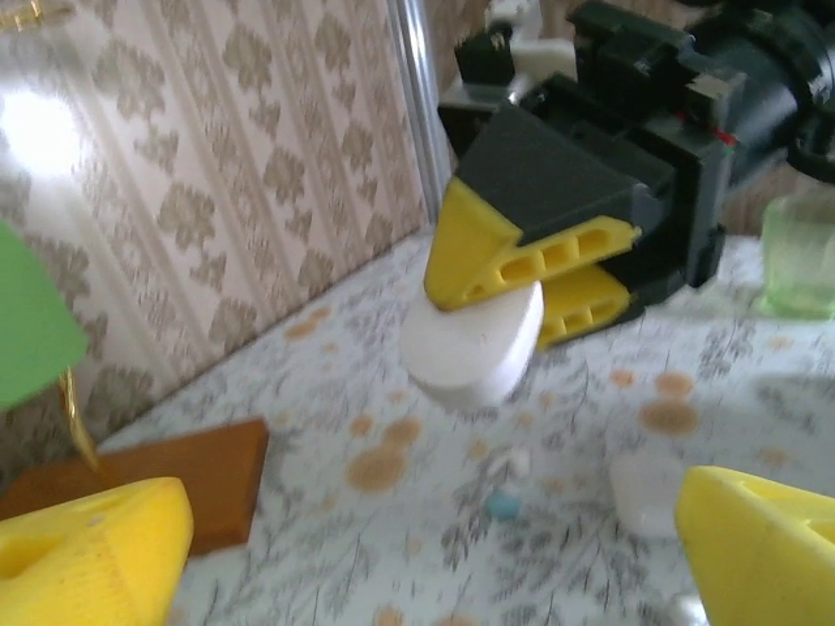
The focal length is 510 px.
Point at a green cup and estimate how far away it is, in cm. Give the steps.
Position in the image: (799, 222)
Opposite edges: (797, 194), (797, 317)
Apparent span = 317 - 194 = 123 px
True span: about 11.0 cm
Depth = focal length * true span / apparent span = 510 * 11.0 / 123 = 45.6 cm
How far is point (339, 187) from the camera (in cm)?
71.3
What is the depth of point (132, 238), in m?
0.496
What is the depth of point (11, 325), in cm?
21.1
